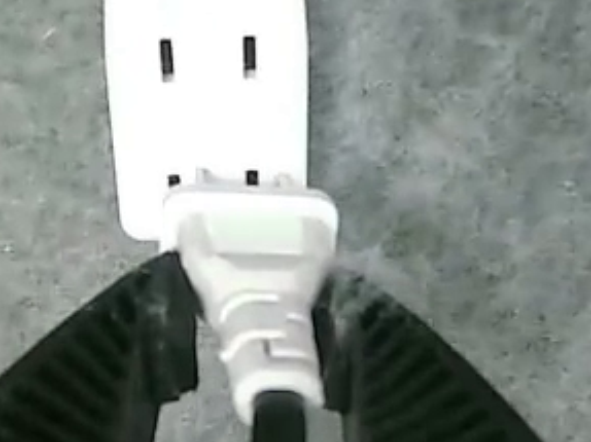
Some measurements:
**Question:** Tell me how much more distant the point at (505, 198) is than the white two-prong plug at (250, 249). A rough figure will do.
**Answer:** 5 centimetres.

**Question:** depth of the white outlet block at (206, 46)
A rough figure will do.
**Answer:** 14 centimetres.

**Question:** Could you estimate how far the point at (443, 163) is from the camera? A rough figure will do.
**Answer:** 17 centimetres.

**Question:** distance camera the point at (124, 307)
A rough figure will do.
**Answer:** 12 centimetres.

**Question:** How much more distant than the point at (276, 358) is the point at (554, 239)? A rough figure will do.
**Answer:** 6 centimetres.

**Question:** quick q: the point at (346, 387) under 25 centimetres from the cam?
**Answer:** Yes.

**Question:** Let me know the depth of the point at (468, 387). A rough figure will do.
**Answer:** 10 centimetres.

